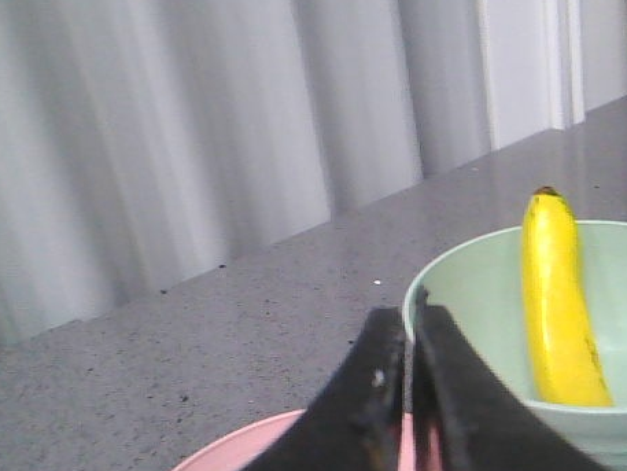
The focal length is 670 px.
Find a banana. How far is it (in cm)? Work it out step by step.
Location: (564, 360)
Edge pixels: (524, 306), (583, 294)
Size in pixels = √((583 - 524)² + (306 - 294)²) = 60 px
Physical size ≈ 3.7 cm
Depth = focal length · physical size / size in pixels = 670 · 3.7 / 60 = 41.3 cm
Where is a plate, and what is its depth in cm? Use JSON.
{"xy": [224, 456], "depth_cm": 39.9}
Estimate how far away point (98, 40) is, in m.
0.61
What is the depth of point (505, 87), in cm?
93.2
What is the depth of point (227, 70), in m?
0.69
